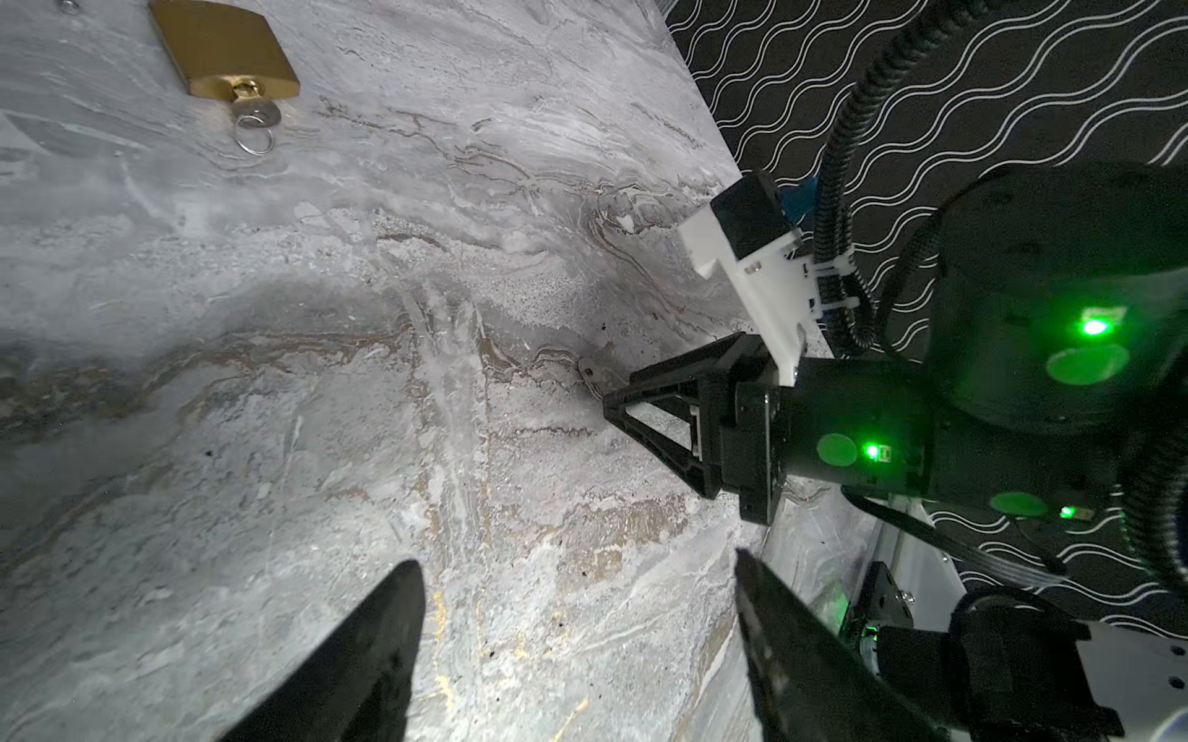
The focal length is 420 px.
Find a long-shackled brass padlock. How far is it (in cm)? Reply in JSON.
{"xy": [232, 65], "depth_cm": 20.6}
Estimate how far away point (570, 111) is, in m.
0.390
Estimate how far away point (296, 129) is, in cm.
22.9
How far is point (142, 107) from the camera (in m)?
0.190
